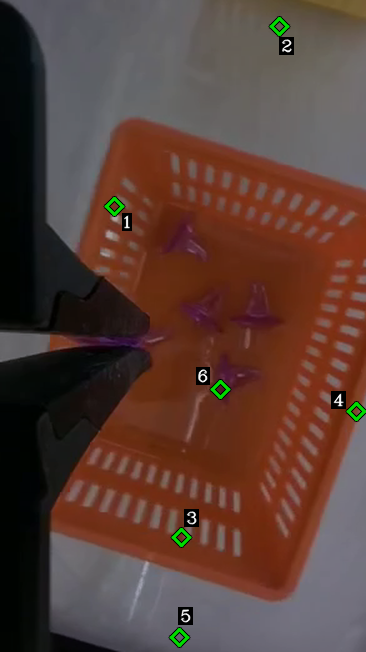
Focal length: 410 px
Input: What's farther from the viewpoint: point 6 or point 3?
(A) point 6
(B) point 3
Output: (A)
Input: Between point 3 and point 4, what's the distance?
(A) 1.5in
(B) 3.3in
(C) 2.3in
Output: (B)
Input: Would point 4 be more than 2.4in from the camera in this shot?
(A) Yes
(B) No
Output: (A)
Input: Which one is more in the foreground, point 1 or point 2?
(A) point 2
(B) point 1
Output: (B)
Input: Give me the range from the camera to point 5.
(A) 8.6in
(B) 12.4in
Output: (A)
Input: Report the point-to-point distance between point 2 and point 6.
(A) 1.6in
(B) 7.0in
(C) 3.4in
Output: (B)
